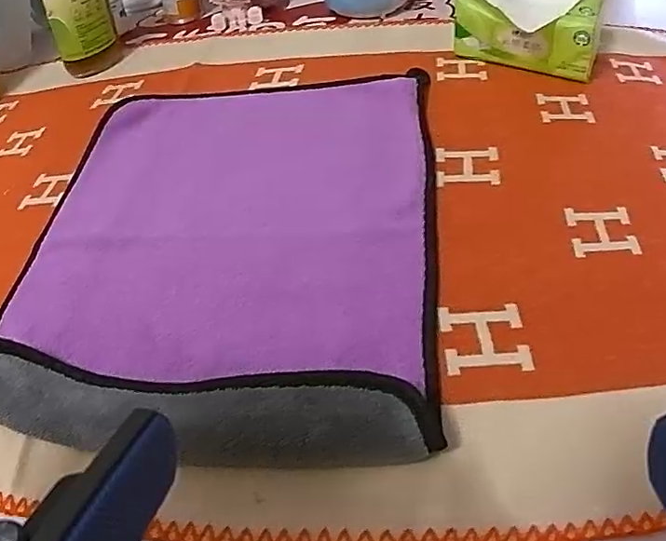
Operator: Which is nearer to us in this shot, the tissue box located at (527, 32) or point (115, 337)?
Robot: Point (115, 337).
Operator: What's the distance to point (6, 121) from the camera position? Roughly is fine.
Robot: 55cm.
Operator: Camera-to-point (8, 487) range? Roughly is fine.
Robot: 27cm.
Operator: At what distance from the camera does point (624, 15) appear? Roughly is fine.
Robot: 57cm.
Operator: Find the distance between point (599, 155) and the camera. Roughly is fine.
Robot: 40cm.
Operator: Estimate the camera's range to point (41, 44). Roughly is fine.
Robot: 69cm.
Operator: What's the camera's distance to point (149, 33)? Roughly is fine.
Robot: 65cm.
